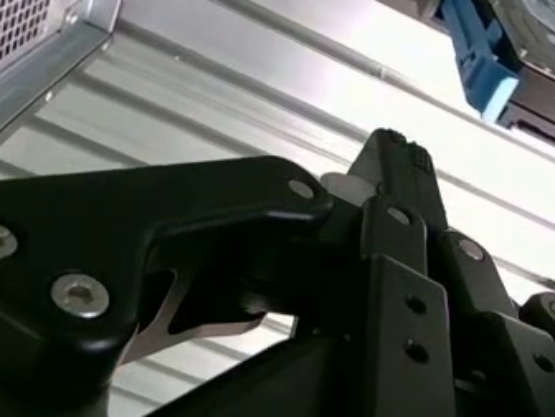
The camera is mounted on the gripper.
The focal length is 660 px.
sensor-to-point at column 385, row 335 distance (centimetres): 8
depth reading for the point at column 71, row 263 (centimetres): 8
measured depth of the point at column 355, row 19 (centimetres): 35
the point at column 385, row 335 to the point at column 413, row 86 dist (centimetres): 30
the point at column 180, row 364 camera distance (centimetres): 50
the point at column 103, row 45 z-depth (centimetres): 35
